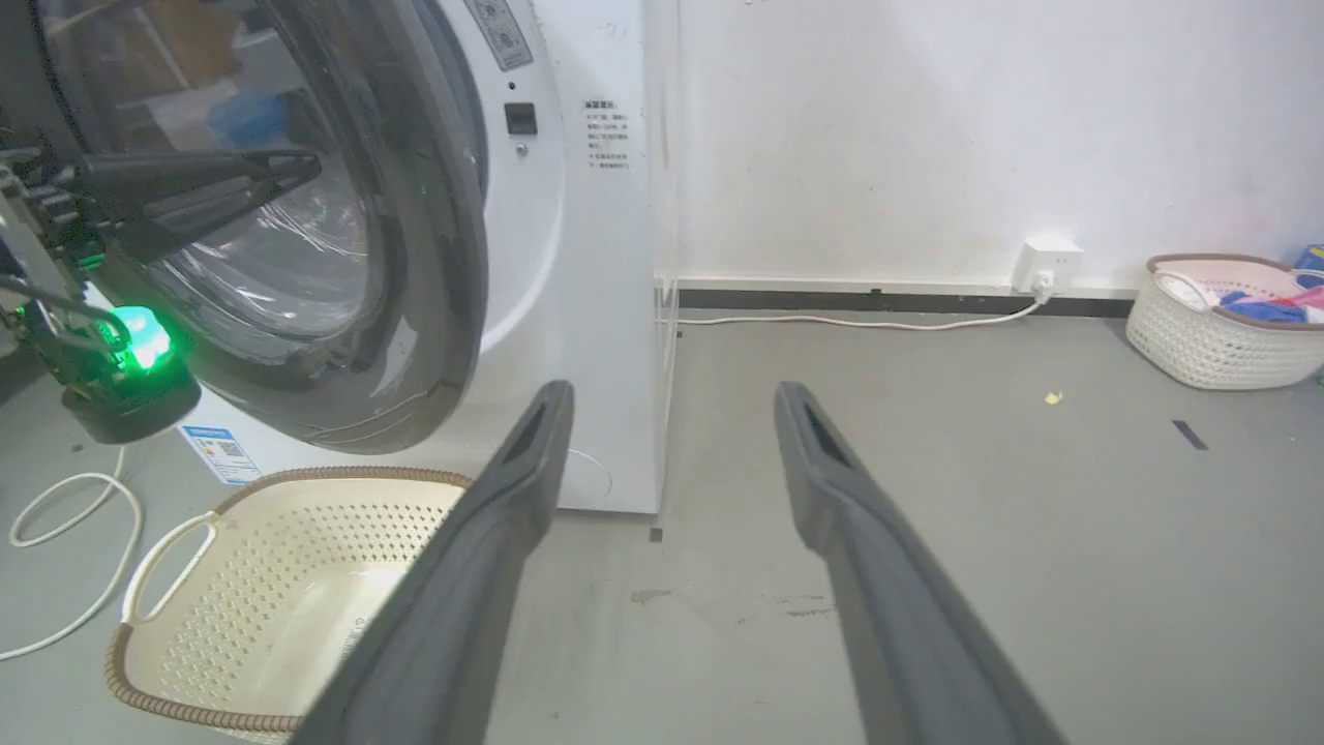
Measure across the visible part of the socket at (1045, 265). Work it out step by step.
Real size ~ 10.9 cm
Edge pixels: (1020, 256), (1074, 276)
Size in pixels = sqrt((1074 - 1020)**2 + (276 - 256)**2) = 58 px
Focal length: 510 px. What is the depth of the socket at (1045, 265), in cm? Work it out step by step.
Distance from the camera = focal length * real size / size in pixels = 510 * 10.9 / 58 = 95.8 cm
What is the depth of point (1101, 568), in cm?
58.1
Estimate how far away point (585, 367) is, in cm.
49.2
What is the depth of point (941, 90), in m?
0.784
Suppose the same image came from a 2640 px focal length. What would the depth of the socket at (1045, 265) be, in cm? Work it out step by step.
Distance from the camera = focal length * real size / size in pixels = 2640 * 10.9 / 58 = 496.1 cm
